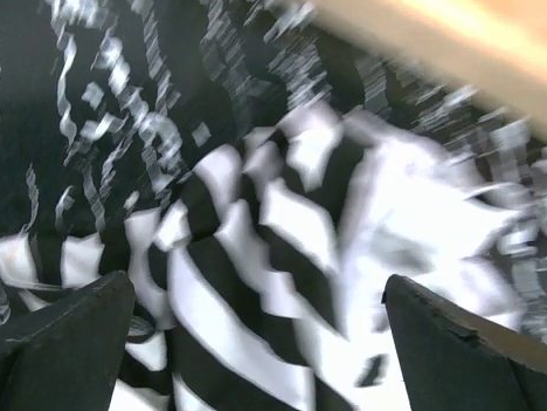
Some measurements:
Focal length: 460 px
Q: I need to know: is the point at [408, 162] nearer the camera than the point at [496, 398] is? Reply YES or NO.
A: NO
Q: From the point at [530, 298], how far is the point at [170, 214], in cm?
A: approx. 26.5 cm
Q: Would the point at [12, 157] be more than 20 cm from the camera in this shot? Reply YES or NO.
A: YES
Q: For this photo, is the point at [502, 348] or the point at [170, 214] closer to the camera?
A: the point at [502, 348]
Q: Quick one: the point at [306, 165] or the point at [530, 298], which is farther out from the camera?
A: the point at [530, 298]
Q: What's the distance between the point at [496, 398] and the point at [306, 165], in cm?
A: approx. 18.0 cm
